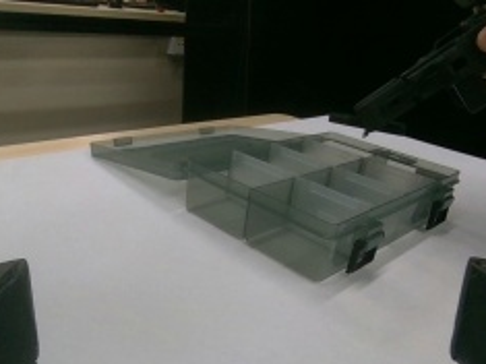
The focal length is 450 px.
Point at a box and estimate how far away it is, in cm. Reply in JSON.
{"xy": [317, 191], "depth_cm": 31.0}
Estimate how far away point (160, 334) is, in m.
0.222
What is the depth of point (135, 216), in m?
0.330
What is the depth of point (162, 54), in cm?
175.3
